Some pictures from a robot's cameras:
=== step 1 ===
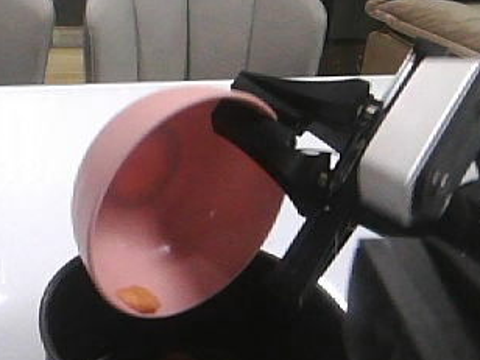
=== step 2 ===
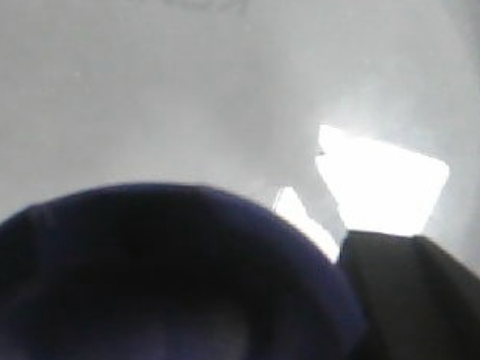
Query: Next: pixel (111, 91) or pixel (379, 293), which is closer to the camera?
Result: Pixel (379, 293).
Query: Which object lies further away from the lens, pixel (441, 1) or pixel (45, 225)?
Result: Pixel (441, 1).
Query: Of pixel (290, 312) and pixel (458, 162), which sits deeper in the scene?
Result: Pixel (458, 162).
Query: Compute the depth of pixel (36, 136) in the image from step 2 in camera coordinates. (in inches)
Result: 6.0 inches.
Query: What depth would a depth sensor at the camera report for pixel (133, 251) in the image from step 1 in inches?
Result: 17.2 inches.
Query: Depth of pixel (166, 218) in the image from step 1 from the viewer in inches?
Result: 17.7 inches.
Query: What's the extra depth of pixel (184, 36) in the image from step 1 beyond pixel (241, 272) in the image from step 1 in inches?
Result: 39.4 inches.
